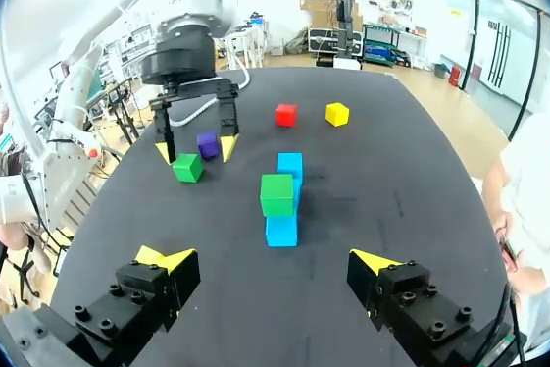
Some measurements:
the green cube at (x=277, y=186) to the red cube at (x=286, y=111) dist: 19.8 centimetres
the green cube at (x=277, y=186) real width: 3.0 centimetres
viewer distance to the green cube at (x=277, y=186): 19.0 centimetres
the red cube at (x=286, y=111) depth value: 34.4 centimetres
